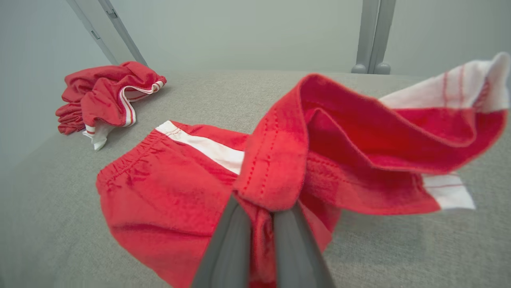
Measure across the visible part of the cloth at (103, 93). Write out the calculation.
True span ~ 16.2 cm
Edge pixels: (75, 131), (129, 61)
Span in the image = sqrt((129 - 75)**2 + (131 - 61)**2) = 88 px
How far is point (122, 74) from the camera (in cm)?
34.3
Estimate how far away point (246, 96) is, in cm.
29.8
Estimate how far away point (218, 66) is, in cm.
71.0
